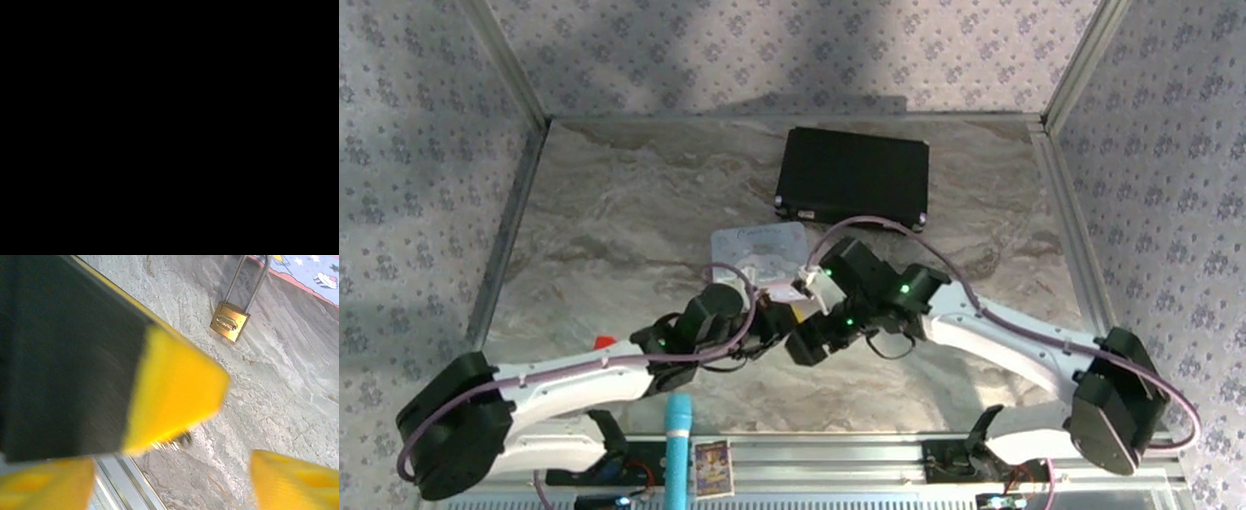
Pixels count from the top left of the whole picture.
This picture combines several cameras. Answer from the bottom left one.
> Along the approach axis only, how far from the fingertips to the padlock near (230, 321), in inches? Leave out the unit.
4.6
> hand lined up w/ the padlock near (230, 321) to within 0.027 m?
no
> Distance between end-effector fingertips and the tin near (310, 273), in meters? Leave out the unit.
0.160
